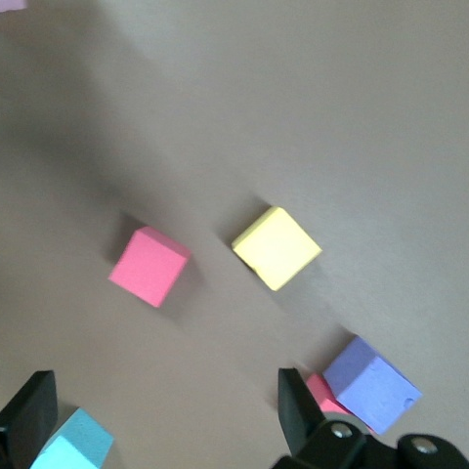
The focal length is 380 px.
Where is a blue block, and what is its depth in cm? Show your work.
Location: (364, 383)
Edges: (349, 410), (390, 364)
Apparent span = sqrt((390 - 349)**2 + (410 - 364)**2) = 62 px
Actual span ~ 6.2 cm
Depth = focal length * actual span / apparent span = 380 * 6.2 / 62 = 38.0 cm
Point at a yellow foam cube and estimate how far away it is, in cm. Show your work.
Location: (274, 246)
Edges: (252, 269), (299, 226)
Apparent span = sqrt((299 - 252)**2 + (269 - 226)**2) = 64 px
Actual span ~ 6.2 cm
Depth = focal length * actual span / apparent span = 380 * 6.2 / 64 = 36.8 cm
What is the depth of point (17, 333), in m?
0.466
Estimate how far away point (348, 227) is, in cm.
42.1
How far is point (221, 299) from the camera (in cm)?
44.0
